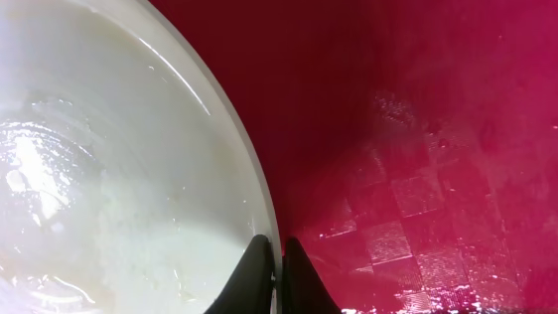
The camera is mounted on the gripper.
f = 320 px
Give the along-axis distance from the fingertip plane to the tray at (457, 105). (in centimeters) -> Approximately 0.8 cm
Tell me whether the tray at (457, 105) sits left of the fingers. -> No
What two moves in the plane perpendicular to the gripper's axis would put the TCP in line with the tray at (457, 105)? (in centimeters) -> 4.8 cm right / 4.3 cm up
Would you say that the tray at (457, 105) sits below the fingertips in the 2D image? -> No
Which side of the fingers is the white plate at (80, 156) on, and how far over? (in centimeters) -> 6.5 cm left
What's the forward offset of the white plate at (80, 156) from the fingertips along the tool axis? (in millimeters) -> Approximately 23 mm
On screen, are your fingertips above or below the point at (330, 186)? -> Below
